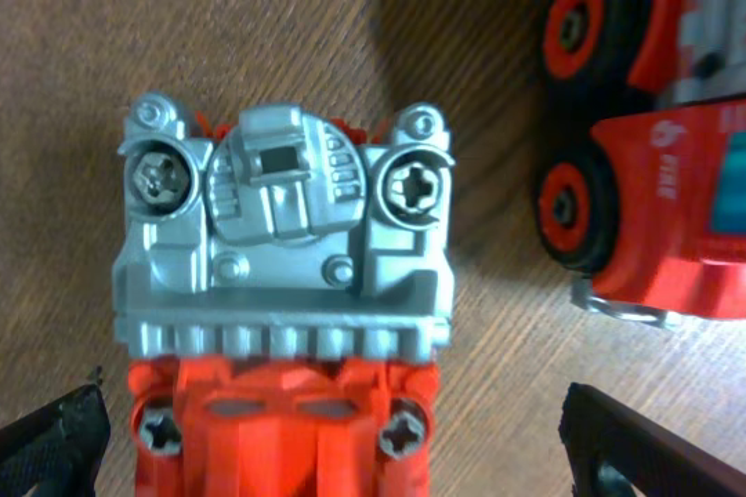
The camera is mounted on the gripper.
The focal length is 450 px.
I need to point straight at the toy car seen at (x=651, y=198). How much left/right, how much up/down (millimetres)? Just the number. Count right and down as positive. -> (67, -43)
What is the depth value of the toy car seen at (x=651, y=198) (millimetres)? Just the number. -> 90
